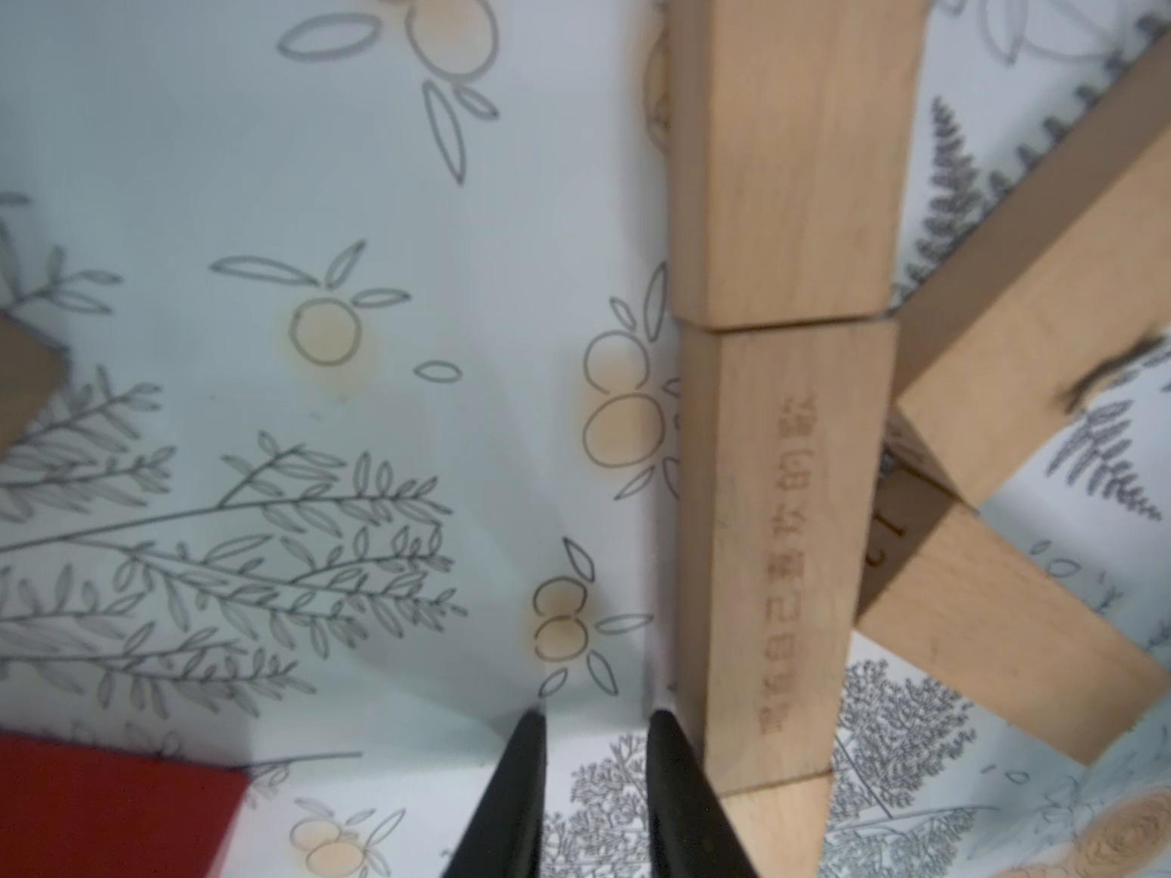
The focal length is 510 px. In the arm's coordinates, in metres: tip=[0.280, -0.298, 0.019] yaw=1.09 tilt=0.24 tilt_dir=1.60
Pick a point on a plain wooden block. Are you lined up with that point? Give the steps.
Plain wooden block: at (796, 72)
Where the gripper would land: (587, 727)
Gap right in the picture ≈ 0.019 m
Gap up in the picture ≈ 0.096 m
Picture right, in the arm's axes = (cos(yaw), sin(yaw)) = (cos(1.09), sin(1.09)) = (0.462, 0.887)
Picture up, in the arm's axes = (-sin(yaw), cos(yaw)) = (-0.887, 0.462)
Move = gap right × picture right + gap up × picture up = 0.019 × (0.462, 0.887) + 0.096 × (-0.887, 0.462) = (-0.076, 0.061) m
New position = tip + move = (0.280, -0.298) + (-0.076, 0.061) = (0.204, -0.237) m
Distance to move = √((-0.076)² + 0.061²) = 0.097 m
Lined up (within 0.02 m)? 0.097 ≥ 0.02, so no
